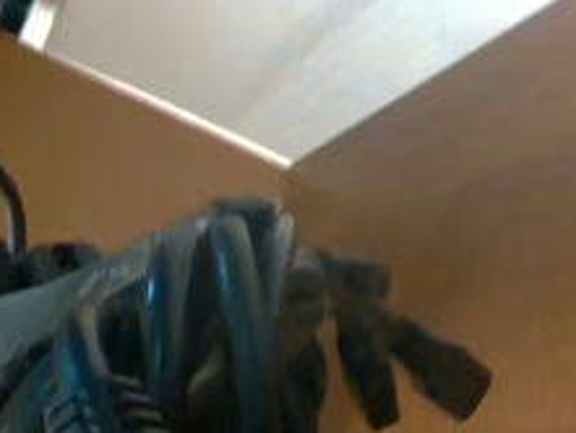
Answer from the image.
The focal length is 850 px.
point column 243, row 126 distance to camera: 1.127 m.
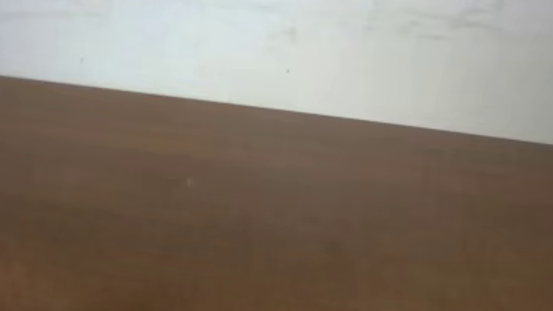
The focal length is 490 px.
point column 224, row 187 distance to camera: 0.463 m.
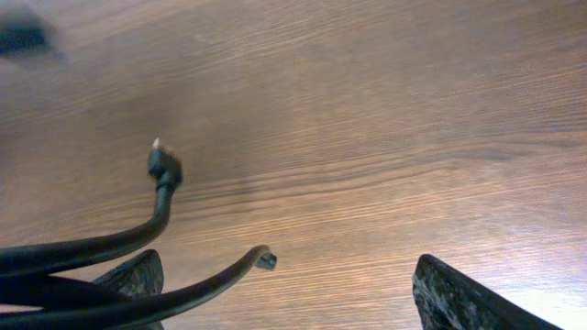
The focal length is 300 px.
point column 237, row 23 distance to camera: 0.362 m.
